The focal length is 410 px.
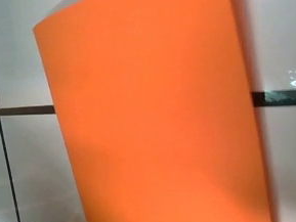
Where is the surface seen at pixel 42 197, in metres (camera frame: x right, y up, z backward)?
(-0.052, -0.044, -0.209)

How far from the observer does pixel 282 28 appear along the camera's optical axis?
0.306ft

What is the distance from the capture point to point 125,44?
13.6cm

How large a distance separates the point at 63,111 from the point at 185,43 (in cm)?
7.6

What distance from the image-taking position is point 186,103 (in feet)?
0.393

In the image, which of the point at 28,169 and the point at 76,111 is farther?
the point at 28,169

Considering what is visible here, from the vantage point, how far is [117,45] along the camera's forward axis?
13.9 centimetres

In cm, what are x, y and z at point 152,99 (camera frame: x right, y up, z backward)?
(0.2, 0.3, -13.1)

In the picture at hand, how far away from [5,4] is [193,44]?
0.121 meters

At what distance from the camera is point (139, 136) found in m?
0.139

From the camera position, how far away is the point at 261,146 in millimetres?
103

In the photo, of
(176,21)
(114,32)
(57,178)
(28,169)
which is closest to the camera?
(176,21)

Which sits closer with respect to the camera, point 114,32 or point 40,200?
point 114,32

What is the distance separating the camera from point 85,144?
0.166 metres

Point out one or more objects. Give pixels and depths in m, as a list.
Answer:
- paper (158, 121): 0.130 m

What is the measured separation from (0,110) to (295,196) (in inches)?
6.93

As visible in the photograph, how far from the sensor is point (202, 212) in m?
0.122

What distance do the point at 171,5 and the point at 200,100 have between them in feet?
0.094
